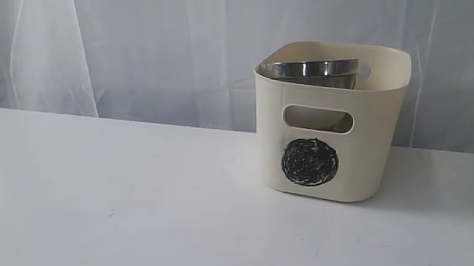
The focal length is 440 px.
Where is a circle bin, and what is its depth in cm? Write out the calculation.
Position in the image: (331, 124)
Edges: (256, 116), (395, 126)
Size in pixels = √((395 - 256)² + (126 - 116)²) = 139 px
Actual size ≈ 15.4 cm
Depth = focal length × actual size / size in pixels = 440 × 15.4 / 139 = 48.7 cm
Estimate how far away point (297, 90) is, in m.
0.47
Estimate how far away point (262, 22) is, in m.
0.71
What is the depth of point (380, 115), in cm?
46.3
